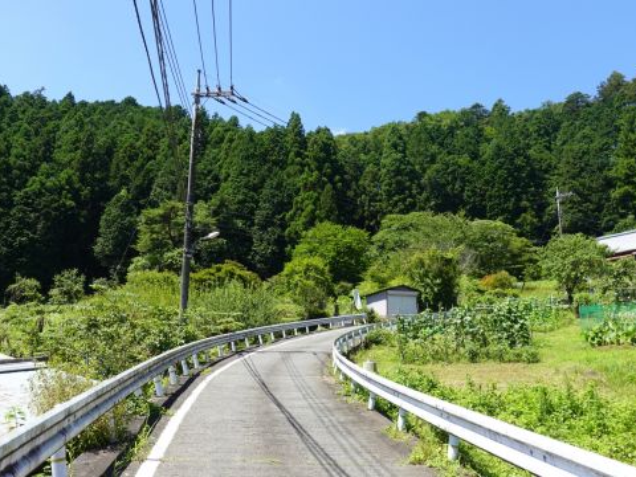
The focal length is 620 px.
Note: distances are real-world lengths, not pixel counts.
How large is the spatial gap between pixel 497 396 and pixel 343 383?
16.5 ft

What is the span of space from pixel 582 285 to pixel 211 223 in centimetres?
3889

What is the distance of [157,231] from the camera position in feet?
213

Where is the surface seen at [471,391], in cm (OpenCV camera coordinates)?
(279, 279, 1138)

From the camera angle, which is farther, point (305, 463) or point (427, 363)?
point (427, 363)

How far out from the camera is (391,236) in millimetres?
73144

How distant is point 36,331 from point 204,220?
47355 mm

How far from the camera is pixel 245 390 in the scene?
13949mm

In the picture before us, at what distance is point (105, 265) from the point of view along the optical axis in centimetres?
7582

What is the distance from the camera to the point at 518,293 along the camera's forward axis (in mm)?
57385

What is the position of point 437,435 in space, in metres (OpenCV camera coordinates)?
(1.50, 2.46, 7.78)

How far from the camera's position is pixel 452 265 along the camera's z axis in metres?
48.7

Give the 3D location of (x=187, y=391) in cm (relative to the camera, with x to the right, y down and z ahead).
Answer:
(-284, 333, 1353)

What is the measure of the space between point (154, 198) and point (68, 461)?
70.9 meters

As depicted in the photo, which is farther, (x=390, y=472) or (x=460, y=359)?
(x=460, y=359)

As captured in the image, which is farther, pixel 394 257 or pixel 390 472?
pixel 394 257

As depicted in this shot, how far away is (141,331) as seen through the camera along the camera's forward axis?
14983mm

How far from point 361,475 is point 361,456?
91cm

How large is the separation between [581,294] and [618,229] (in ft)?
143

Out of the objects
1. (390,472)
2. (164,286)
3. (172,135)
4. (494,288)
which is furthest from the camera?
(494,288)

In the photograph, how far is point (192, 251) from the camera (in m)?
25.4

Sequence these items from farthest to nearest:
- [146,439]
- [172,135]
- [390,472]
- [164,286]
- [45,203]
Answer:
[45,203]
[164,286]
[172,135]
[146,439]
[390,472]

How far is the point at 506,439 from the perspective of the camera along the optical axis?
5.18 meters
